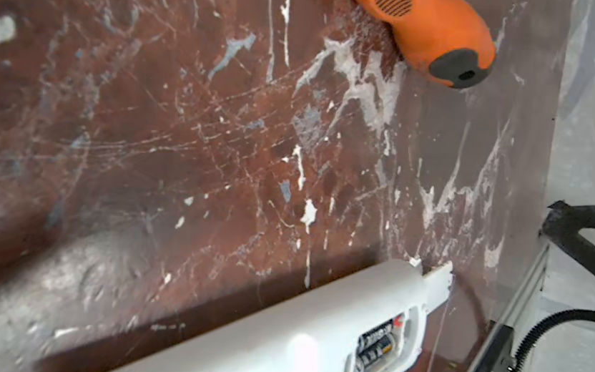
distance from camera to point (305, 243)?
[A] 7 inches
[B] 16 inches
[C] 3 inches
-> [A]
Checking: how far is point (351, 25) from point (53, 245)?
[A] 5 inches
[B] 11 inches
-> [A]
Can you tell how far point (295, 267) is from the camera?
[A] 7 inches
[B] 2 inches
[C] 4 inches
[D] 13 inches
-> [A]
Can you tell how far point (351, 25) is from the camera?
[A] 7 inches
[B] 10 inches
[C] 5 inches
[D] 4 inches
-> [A]
Distance from camera to point (53, 245): does it exceed 7.5 inches?
[A] Yes
[B] No
-> [B]
What depth would a depth sensor at the camera report for point (409, 41)?
[A] 2 inches
[B] 4 inches
[C] 8 inches
-> [C]
